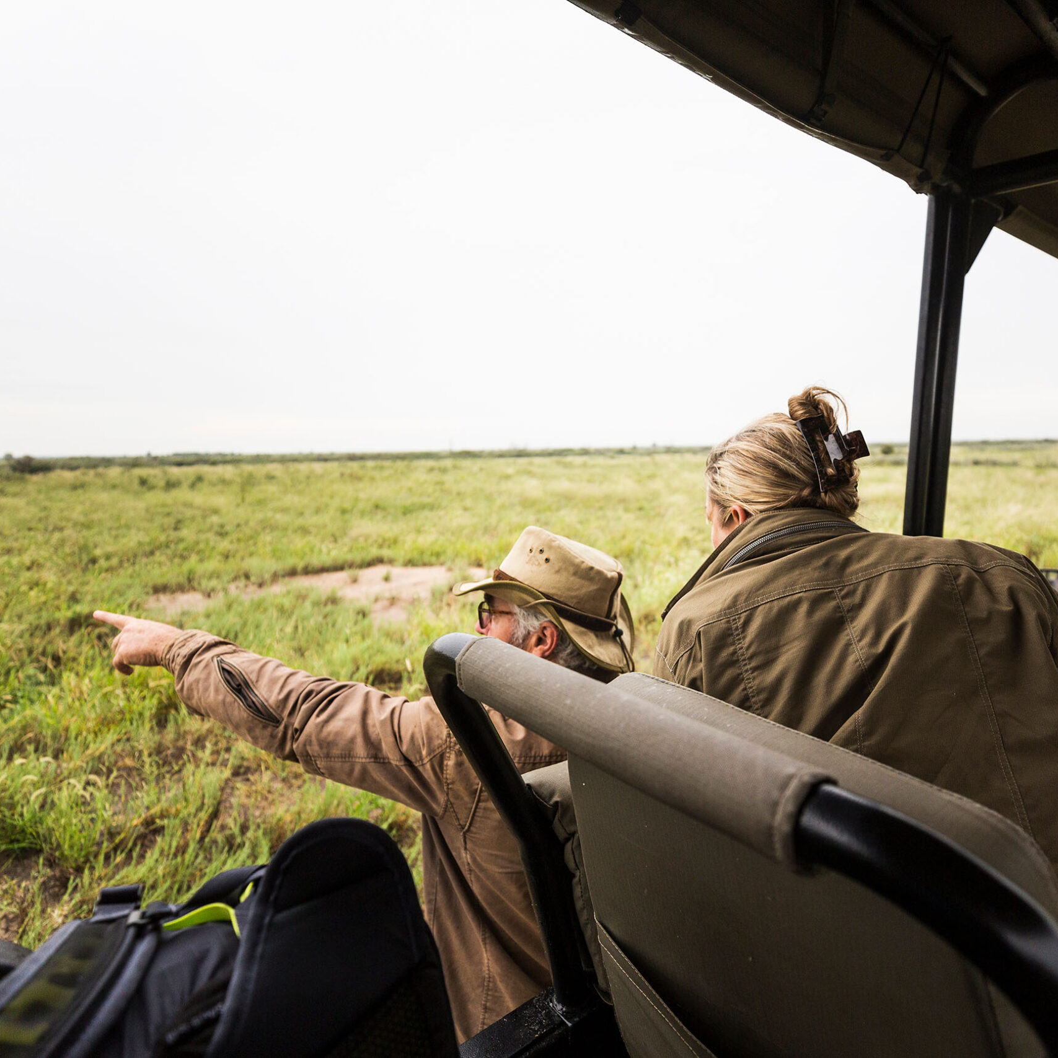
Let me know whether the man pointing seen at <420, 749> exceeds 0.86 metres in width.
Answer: No
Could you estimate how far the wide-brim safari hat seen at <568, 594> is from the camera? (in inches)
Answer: Around 57.4 inches
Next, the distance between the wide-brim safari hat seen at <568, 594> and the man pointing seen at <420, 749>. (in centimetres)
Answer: Around 39.8 centimetres
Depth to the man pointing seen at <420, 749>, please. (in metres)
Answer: Around 1.172 metres
